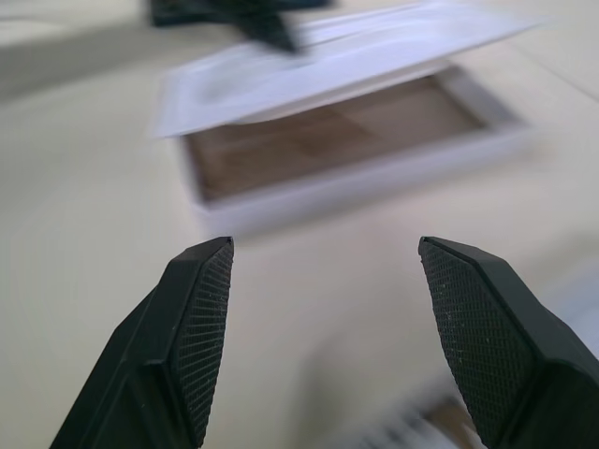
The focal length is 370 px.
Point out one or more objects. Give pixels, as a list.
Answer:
- white box [356, 159]

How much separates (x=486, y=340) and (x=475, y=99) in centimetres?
21.4

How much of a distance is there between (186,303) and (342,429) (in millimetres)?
86

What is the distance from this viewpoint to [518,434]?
6.1 centimetres

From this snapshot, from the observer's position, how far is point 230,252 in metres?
0.099

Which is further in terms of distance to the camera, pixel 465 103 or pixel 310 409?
pixel 465 103

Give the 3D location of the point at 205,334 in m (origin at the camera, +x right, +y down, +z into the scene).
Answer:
(-0.018, 0.022, 0.072)

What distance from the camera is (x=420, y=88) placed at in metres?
0.243

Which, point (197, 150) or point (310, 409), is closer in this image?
point (310, 409)

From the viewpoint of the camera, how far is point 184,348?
6.2cm

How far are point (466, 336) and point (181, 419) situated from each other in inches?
2.24

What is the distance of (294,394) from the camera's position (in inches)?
4.96

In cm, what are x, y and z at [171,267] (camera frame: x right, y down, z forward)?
(-2.5, 0.9, 7.4)

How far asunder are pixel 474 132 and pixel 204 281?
0.202 metres

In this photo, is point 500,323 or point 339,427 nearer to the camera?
point 500,323

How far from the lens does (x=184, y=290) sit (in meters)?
0.068

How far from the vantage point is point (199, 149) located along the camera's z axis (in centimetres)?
20.4

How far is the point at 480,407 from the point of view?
70 millimetres
